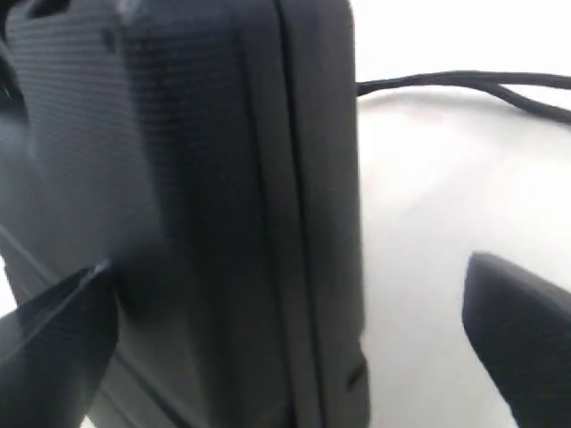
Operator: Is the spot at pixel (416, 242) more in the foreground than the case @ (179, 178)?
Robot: No.
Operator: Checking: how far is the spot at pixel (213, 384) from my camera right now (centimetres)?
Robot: It's 10.1 centimetres away.
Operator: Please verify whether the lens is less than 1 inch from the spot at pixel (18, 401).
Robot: No.
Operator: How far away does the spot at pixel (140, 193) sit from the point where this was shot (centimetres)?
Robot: 9.1 centimetres from the camera.
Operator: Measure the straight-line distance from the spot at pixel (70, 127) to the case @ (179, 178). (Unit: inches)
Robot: Close to 1.5 inches.
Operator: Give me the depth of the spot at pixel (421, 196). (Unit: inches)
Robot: It's 10.2 inches away.
